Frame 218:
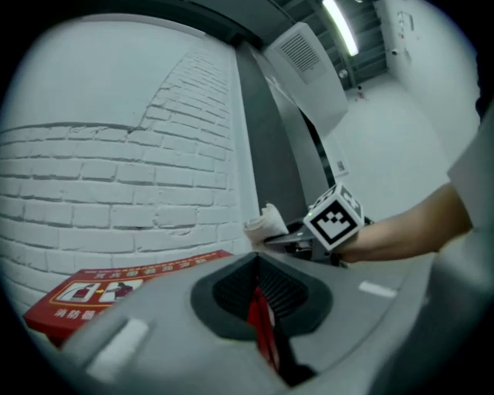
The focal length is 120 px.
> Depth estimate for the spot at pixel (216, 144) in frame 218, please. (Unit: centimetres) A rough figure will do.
45 centimetres, roughly.
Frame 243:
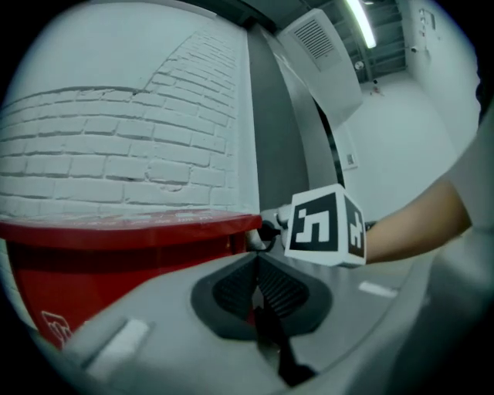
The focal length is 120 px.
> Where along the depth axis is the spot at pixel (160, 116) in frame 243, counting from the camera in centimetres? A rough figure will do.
About 27 centimetres from the camera.
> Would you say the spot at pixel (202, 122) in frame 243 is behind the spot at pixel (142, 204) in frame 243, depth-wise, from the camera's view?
yes
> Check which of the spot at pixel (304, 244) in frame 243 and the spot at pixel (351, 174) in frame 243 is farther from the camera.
It's the spot at pixel (351, 174) in frame 243.
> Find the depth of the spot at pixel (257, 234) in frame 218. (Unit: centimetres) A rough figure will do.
Roughly 24 centimetres from the viewpoint.
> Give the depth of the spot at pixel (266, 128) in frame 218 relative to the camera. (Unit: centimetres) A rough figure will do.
About 45 centimetres.
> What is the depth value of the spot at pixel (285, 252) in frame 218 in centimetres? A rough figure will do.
Around 21 centimetres.
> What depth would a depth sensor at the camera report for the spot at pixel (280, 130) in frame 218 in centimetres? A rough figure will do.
I'd estimate 40 centimetres.
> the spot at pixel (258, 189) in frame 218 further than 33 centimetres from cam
yes
